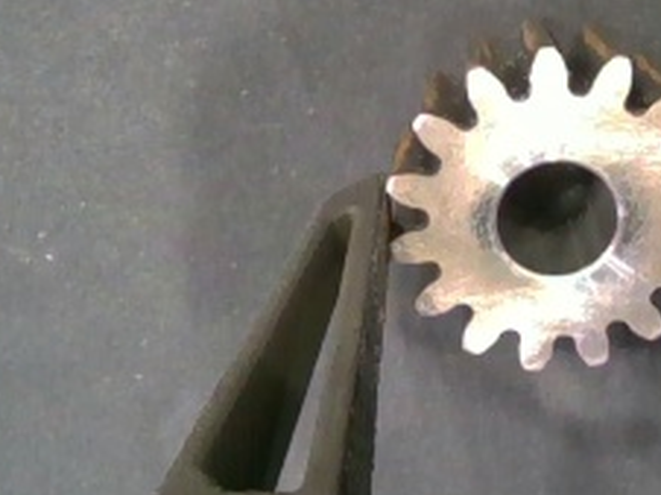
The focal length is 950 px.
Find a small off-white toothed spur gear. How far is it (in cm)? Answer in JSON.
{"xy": [560, 147], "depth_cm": 12.0}
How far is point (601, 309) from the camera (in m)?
0.129
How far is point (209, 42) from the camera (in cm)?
13.3
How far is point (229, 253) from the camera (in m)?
0.145
